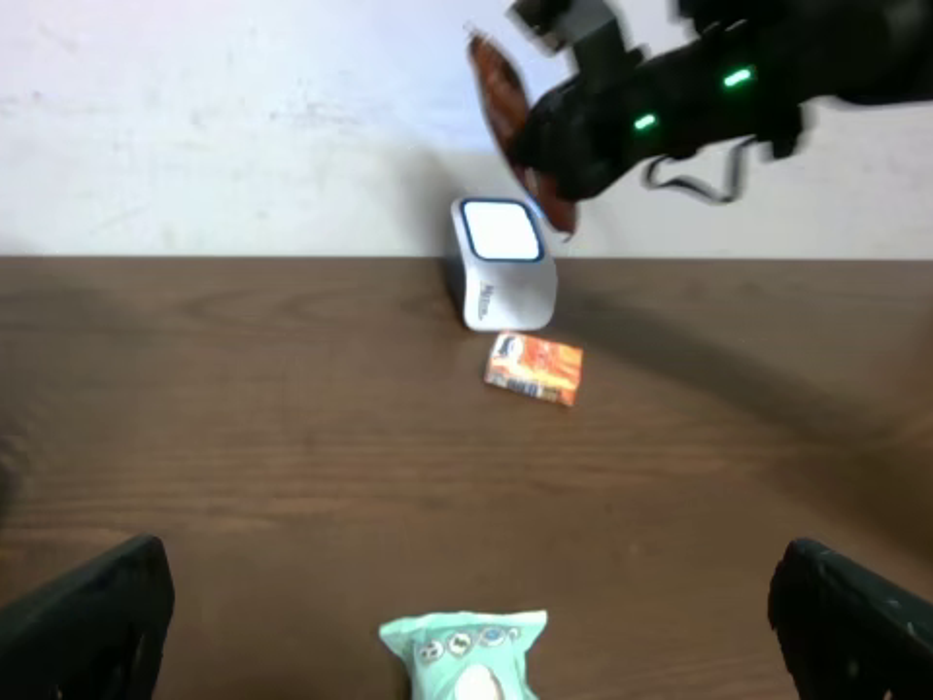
Query: Sweeping upward from the bottom border of the picture, would the teal packet at (459, 650) be reached before the small orange packet at (533, 368)?
Result: yes
Query: Suppose a leash fixed at the camera lets a toy go as far as the teal packet at (459, 650) at most. Could the toy get to the small orange packet at (533, 368)?
Result: no
Query: If pixel size alone were used to judge real size, would that method overestimate or underestimate the teal packet at (459, 650) relative to the small orange packet at (533, 368)?
Result: overestimate
